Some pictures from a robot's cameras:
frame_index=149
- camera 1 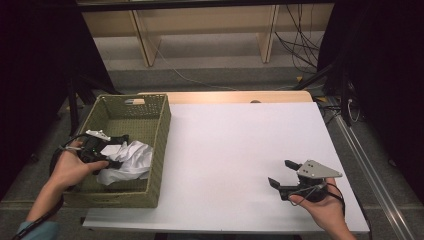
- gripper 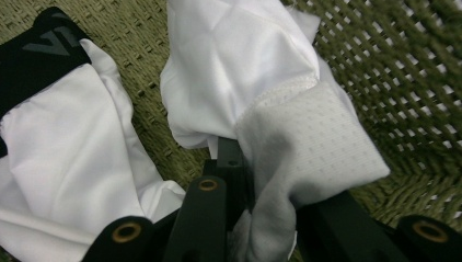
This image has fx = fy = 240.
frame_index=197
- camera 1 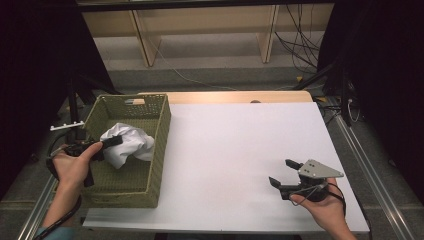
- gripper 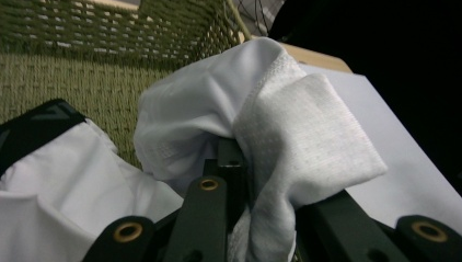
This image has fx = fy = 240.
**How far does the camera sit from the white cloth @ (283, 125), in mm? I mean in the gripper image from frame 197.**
74 millimetres

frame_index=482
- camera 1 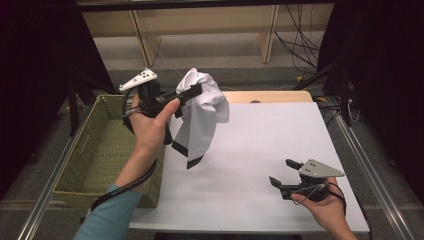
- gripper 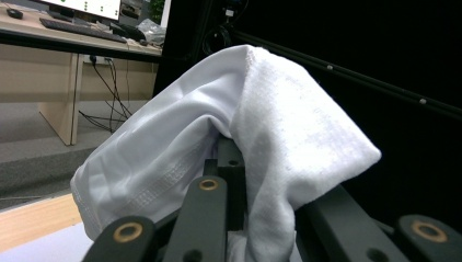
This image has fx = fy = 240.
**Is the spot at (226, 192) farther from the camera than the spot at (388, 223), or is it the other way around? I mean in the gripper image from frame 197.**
The spot at (388, 223)

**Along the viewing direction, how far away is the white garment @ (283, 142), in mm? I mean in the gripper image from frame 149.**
73 millimetres

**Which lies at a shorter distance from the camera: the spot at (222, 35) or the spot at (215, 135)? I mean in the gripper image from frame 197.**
The spot at (215, 135)

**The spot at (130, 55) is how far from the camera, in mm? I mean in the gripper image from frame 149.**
179 millimetres

